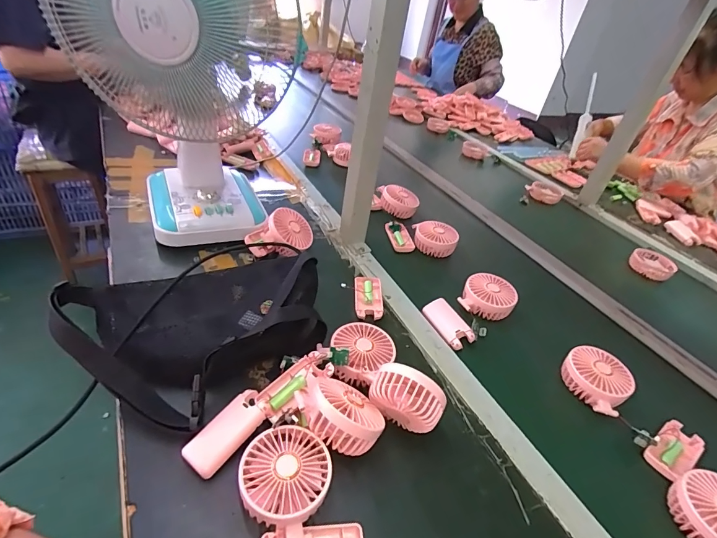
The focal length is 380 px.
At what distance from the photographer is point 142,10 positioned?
45.5 cm

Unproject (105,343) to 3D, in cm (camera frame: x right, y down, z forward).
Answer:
(-29.3, 8.6, 43.8)

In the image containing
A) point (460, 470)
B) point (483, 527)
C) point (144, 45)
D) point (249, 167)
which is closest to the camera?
point (483, 527)

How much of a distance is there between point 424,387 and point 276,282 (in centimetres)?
24.6

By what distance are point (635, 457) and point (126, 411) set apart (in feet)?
2.031

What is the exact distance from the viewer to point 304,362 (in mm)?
472

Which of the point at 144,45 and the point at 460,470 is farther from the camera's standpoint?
the point at 144,45

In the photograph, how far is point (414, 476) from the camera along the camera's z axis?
16.56 inches

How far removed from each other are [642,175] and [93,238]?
2086 mm

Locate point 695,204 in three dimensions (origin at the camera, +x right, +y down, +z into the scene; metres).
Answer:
(0.982, -0.189, 1.102)

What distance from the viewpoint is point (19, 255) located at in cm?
158.8

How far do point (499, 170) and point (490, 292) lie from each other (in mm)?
703

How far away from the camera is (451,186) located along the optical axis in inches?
42.00

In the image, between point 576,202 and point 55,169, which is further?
point 55,169

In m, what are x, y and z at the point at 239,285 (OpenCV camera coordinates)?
(-0.167, 0.023, 0.532)

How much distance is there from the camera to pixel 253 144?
1.028 metres

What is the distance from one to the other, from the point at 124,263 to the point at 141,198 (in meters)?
0.210

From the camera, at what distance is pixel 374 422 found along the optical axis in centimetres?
40.8

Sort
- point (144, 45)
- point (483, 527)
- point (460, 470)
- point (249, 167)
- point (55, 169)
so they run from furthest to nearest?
point (55, 169) → point (249, 167) → point (144, 45) → point (460, 470) → point (483, 527)

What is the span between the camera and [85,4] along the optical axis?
3.099ft

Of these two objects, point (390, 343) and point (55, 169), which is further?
point (55, 169)

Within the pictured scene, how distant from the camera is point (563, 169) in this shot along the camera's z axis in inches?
46.41

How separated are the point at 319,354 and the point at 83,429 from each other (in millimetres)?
1063
